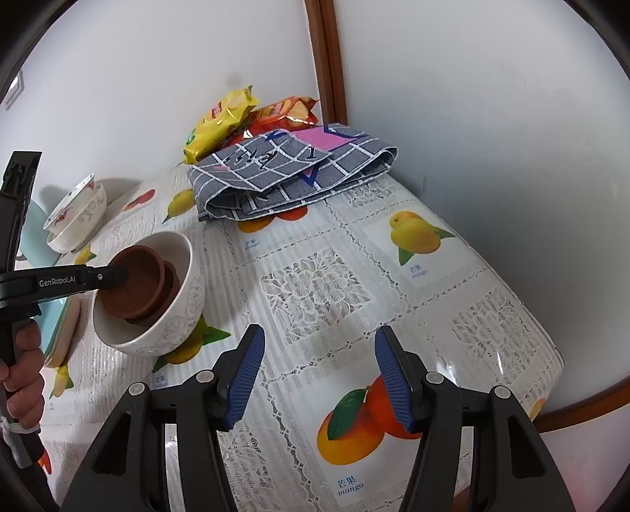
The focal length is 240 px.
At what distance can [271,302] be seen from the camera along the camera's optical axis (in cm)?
20.6

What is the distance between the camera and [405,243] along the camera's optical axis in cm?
22.1

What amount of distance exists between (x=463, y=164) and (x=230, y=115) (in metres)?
0.403

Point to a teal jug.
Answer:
[34,236]

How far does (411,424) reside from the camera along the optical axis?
0.200ft

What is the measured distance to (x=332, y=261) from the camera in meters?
0.224

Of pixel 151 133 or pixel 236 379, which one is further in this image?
pixel 151 133

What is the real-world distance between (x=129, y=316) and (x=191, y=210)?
21.4 cm

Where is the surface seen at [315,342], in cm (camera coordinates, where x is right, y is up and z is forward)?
(-0.3, -5.6, 17.7)

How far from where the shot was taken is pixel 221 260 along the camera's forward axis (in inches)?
9.65

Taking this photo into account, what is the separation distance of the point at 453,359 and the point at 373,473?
9.9 cm

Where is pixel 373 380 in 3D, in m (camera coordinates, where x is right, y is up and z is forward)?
(0.037, -0.077, 0.152)

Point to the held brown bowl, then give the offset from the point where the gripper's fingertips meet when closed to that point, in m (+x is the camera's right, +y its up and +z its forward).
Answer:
(130, 284), offset (-0.178, 0.022, 0.047)

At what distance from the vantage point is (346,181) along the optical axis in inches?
11.16

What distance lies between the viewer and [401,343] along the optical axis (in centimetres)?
16.5

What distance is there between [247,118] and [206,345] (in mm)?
410

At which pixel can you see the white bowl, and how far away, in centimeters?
[185, 311], 15.8 centimeters

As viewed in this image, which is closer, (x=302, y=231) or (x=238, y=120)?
(x=302, y=231)

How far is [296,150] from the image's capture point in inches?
12.59

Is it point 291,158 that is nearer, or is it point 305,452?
point 305,452
